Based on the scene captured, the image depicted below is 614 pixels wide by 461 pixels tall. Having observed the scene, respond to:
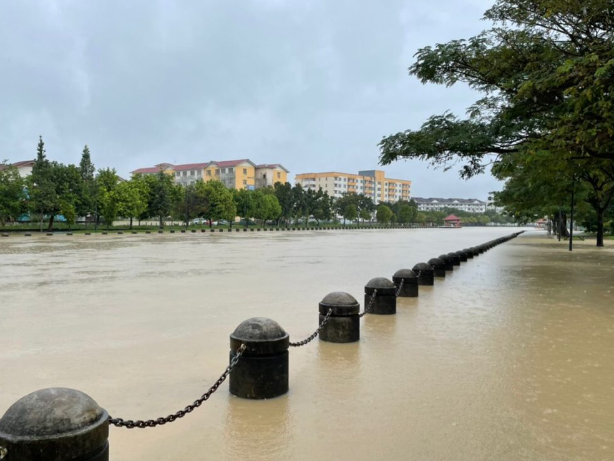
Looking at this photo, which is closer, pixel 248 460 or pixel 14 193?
pixel 248 460

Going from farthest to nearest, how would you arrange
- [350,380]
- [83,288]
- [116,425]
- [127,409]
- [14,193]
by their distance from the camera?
[14,193] → [83,288] → [350,380] → [127,409] → [116,425]

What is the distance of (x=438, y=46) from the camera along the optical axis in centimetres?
1332

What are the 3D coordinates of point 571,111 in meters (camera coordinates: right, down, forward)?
(6.07, -2.72, 11.51)

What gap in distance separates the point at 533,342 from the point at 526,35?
8.81 meters

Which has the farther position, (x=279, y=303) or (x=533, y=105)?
(x=533, y=105)

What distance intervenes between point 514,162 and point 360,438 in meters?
13.5

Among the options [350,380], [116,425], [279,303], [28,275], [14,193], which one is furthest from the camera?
[14,193]

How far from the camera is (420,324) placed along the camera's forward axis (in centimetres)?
778

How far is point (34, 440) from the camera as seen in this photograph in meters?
2.33

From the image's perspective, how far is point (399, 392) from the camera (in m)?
4.59

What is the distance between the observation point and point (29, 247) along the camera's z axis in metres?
27.6

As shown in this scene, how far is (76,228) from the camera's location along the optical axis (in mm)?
59846

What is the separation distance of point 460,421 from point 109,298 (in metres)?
8.01

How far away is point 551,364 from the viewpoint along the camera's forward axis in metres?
5.51

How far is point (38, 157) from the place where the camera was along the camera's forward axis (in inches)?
2380

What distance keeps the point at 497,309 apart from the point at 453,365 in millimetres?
4141

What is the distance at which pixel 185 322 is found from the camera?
25.4 ft

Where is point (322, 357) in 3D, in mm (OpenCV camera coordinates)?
(187, 1499, 5826)

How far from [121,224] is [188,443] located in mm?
77571

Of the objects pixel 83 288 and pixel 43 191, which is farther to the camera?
pixel 43 191

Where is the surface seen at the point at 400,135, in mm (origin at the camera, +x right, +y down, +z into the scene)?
(2848, -2879, 15288)

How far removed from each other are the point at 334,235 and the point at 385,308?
155 feet
